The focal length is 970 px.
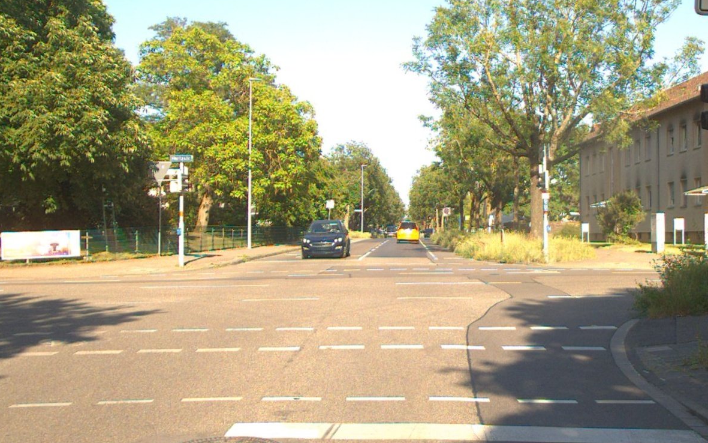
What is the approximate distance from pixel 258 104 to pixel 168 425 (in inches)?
1841

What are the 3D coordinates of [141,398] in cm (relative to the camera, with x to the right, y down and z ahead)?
(-182, 145, 855)

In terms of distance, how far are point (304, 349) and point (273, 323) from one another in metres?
2.74

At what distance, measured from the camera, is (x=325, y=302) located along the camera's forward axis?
17.7m

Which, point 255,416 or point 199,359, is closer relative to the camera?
point 255,416

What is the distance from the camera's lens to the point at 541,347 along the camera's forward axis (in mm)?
11183

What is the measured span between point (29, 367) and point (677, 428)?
22.3ft

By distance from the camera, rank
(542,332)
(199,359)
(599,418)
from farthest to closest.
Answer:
(542,332)
(199,359)
(599,418)

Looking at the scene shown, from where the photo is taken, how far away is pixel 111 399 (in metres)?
8.42

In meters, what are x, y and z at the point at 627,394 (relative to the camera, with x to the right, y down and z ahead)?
(2.42, 1.46, 8.39)

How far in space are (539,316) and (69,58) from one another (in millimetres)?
20040

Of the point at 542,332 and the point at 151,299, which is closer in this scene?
the point at 542,332

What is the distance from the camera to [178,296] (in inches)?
784

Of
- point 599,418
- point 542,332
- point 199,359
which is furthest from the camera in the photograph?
point 542,332

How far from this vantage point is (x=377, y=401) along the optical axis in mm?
7939

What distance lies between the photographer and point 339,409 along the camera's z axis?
7.75 m

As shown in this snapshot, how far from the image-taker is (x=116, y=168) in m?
31.8

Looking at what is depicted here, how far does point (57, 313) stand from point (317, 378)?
8.79 m

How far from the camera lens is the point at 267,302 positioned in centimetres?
1786

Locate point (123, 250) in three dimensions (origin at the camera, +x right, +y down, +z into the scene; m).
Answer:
(-8.36, 1.00, 36.18)

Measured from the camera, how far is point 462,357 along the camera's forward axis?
10367 mm

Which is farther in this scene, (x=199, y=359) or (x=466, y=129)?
(x=466, y=129)

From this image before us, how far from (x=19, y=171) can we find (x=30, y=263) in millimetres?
2800
